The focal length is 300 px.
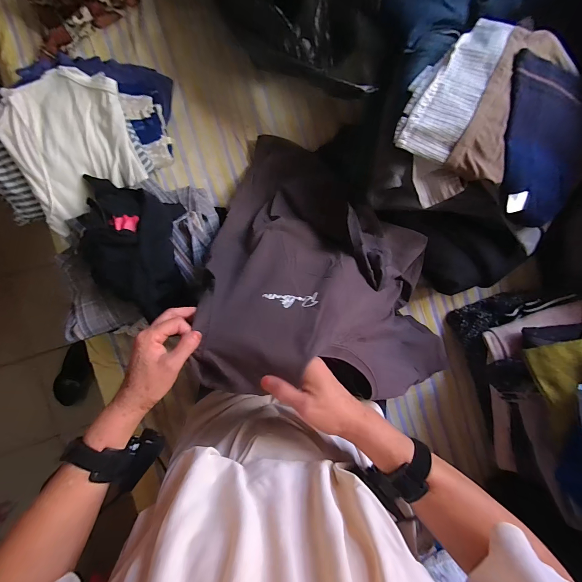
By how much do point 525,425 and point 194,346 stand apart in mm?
648

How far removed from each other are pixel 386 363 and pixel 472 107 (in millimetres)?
426

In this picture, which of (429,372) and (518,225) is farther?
(429,372)

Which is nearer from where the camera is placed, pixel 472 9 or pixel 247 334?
pixel 247 334

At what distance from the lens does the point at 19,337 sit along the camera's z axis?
1293 millimetres

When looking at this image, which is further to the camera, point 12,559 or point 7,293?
point 7,293

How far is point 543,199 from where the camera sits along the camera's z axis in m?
0.539

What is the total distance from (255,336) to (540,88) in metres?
0.586

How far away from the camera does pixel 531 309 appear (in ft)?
2.094

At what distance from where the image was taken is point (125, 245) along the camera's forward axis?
1.641 feet

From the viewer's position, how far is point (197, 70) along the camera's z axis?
66.3 cm

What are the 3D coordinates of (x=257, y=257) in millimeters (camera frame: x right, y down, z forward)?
(-59, -59, 539)

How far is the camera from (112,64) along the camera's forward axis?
631 millimetres

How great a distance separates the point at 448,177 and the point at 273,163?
347mm

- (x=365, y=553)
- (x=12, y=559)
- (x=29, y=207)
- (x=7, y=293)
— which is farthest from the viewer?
(x=7, y=293)

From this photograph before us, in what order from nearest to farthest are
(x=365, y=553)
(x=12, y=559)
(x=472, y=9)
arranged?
(x=365, y=553) < (x=12, y=559) < (x=472, y=9)

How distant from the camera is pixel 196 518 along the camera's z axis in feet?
0.903

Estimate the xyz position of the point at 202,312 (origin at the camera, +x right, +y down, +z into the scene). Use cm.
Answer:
(-12.8, 3.2, 43.9)

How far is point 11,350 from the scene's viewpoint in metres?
1.276

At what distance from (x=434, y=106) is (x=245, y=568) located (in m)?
0.612

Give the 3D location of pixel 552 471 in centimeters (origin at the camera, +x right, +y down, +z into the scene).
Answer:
(49.2, 33.9, 57.0)

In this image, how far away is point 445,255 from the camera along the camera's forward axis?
627mm

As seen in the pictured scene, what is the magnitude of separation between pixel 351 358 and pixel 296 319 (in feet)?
0.337
